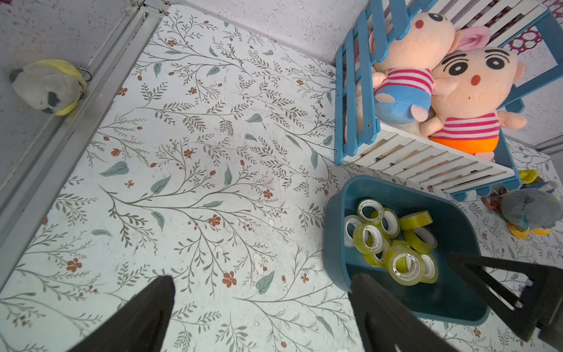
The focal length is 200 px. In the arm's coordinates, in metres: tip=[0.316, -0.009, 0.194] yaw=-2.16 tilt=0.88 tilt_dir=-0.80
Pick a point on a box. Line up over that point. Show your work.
Box: pixel (332, 243)
Going straight down, the gripper lands at: (232, 269)
Error right in the picture ≈ 0.139 m
Error up in the picture ≈ 0.030 m
Picture right, in the arm's axes = (cos(yaw), sin(yaw)) = (cos(-2.16), sin(-2.16)) = (-0.556, -0.831)
Picture up, in the arm's axes = (-sin(yaw), cos(yaw)) = (0.831, -0.556)
Move = error right × picture right + error up × picture up = 0.139 × (-0.556, -0.831) + 0.030 × (0.831, -0.556) = (-0.052, -0.132) m
New position = tip + move = (0.316, -0.009) + (-0.052, -0.132) = (0.264, -0.141) m
Length of the move = √((-0.052)² + (-0.132)²) = 0.142 m
Lined up already (within 0.02 m)? 0.142 ≥ 0.02, so no
